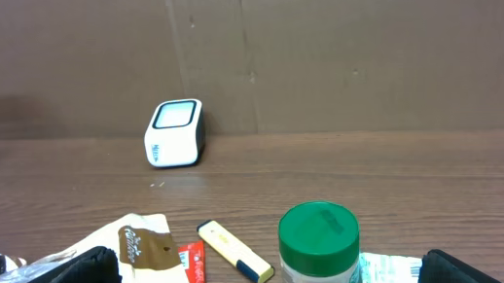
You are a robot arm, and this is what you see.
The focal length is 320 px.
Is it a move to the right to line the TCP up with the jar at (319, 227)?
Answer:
yep
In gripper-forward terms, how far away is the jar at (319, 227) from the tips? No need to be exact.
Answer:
It's 0.13 m.
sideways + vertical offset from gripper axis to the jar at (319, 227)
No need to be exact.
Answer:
Move 0.04 m right and 0.09 m down.
